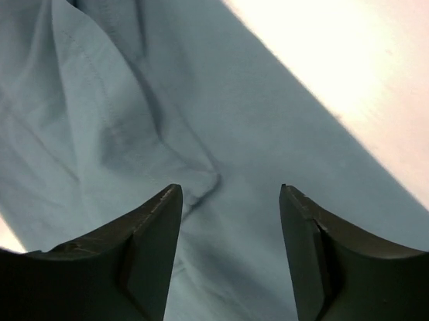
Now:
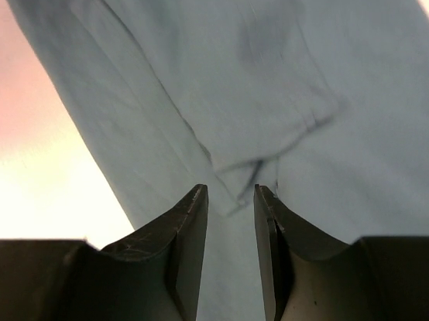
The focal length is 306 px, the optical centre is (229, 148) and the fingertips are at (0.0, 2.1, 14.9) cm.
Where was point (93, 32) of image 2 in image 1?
[14, 146]
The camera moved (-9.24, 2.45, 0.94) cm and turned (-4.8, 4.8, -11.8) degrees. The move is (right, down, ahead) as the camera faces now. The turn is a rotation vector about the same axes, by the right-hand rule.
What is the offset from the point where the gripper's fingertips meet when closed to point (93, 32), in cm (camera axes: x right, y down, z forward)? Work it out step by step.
In image 1: (14, 146)
Lens distortion: small
Without the rotation = (14, 146) rotated by (4.8, -4.8, 11.8) degrees = (-21, 69)
Shift in x = -21 - 93 = -114 px
Pixels from centre = -21 - 229 = -250 px
Depth = (focal length × move right - pixels from centre × move ahead) / shift = (306 × (-9.24) - (-250) × 0.94) / (-114) = (-2827.44 - (-235)) / (-114) = -2592.44 / (-114) = 22.7 cm
Right of the camera ≈ -10.3 cm
Down from the camera ≈ -8.7 cm
Offset = (right, down, depth) - fingertips = (-10.3, -8.7, 22.7) - (0.0, 2.1, 14.9) = (-10.3, -10.8, 7.8) cm
Would the fingertips close on that exact spot? no
